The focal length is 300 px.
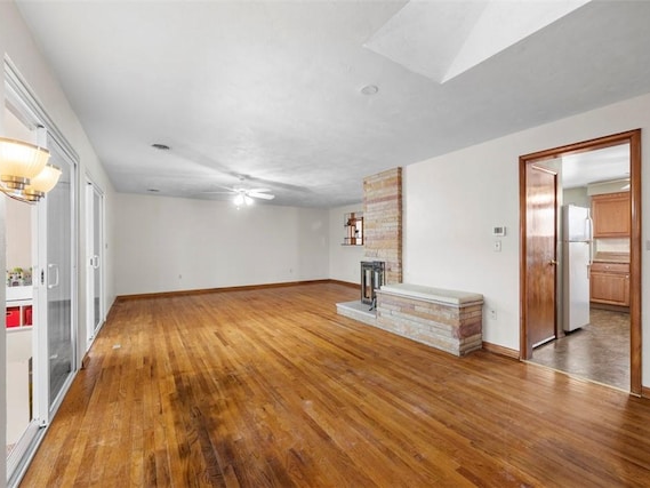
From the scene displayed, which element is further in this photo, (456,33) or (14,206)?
(14,206)

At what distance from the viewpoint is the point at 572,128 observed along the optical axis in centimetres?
290

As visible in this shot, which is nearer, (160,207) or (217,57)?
(217,57)

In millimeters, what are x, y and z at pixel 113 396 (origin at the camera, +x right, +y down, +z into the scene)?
(-1845, 1332, 2727)

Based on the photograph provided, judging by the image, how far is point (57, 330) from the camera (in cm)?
270

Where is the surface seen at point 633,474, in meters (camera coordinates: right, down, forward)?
(1.77, 1.33, 1.66)

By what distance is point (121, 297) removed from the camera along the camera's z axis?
7.35 metres

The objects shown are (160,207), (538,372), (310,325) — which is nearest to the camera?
(538,372)

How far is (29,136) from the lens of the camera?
250 cm

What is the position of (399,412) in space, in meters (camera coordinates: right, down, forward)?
(0.59, 1.33, 2.36)

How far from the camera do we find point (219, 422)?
2299mm

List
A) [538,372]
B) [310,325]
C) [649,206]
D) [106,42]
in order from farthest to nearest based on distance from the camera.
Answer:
[310,325]
[538,372]
[649,206]
[106,42]

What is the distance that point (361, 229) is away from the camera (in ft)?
28.7

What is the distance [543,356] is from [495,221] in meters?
1.68

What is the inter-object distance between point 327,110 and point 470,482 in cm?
295

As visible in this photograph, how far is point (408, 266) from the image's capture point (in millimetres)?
4953

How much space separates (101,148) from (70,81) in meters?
1.89

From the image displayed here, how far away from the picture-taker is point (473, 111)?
281 cm

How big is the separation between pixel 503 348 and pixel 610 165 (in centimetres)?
375

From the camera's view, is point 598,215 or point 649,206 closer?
point 649,206

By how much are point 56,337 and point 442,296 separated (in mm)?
3922

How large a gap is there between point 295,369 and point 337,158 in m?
2.91

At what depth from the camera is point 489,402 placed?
8.09ft
